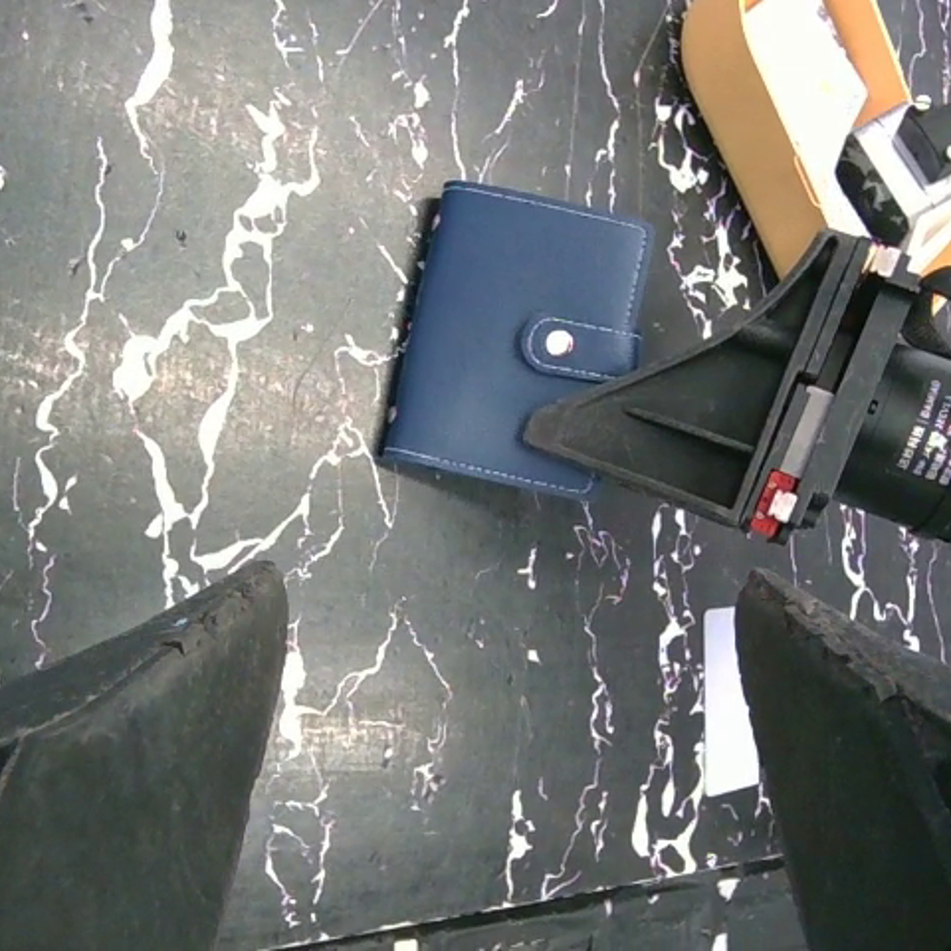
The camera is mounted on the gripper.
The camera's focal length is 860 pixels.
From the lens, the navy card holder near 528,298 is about 31.0 cm away.
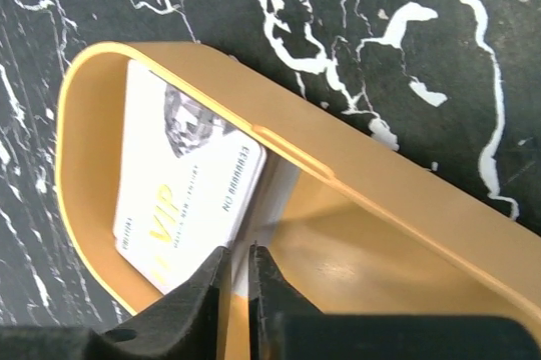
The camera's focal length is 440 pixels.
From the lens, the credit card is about 14.7 cm away.
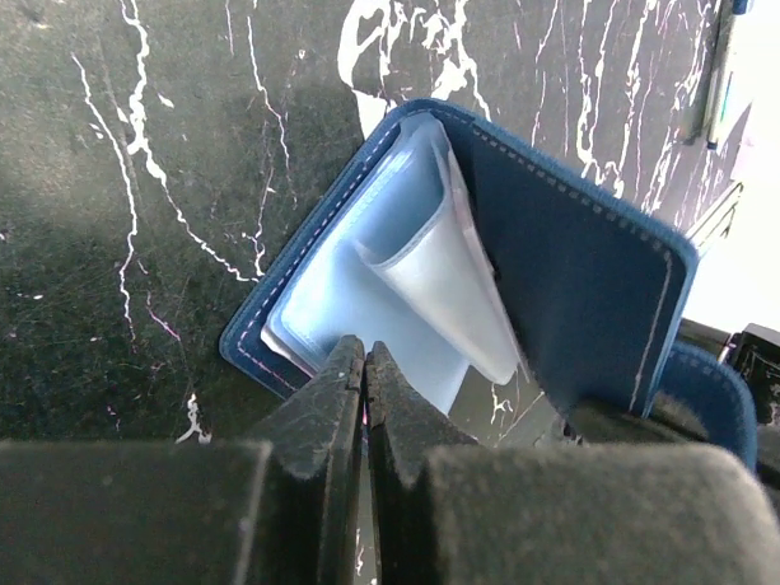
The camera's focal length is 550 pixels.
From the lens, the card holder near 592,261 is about 12.2 cm away.
